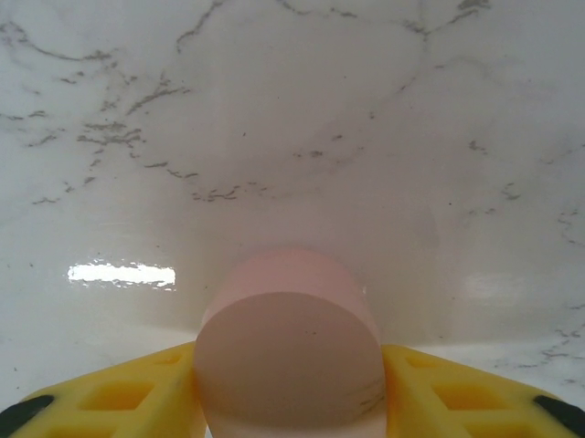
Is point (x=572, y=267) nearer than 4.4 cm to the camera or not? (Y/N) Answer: N
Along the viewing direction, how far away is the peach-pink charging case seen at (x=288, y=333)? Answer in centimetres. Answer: 7.1 cm
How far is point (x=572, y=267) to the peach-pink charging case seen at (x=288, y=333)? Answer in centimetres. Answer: 7.3 cm
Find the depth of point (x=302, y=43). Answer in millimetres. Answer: 72 mm
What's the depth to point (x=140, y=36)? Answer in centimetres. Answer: 7.3 cm
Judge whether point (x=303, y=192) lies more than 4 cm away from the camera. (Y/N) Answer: Y
